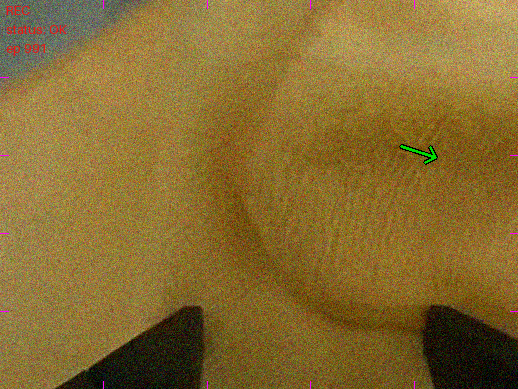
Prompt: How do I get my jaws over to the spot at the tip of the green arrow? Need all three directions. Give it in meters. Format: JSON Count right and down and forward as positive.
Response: {"right_m": 0.022, "down_m": -0.034, "forward_m": 0.009}

